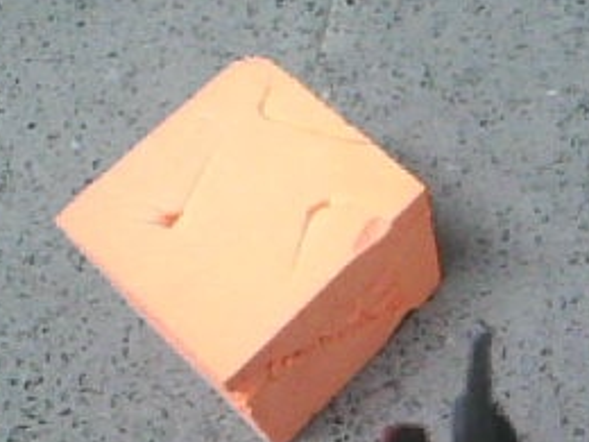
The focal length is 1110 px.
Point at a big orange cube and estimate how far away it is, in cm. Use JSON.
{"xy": [259, 227], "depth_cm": 25.0}
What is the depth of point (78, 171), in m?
0.330
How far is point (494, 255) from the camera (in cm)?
30.8
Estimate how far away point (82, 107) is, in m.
0.340
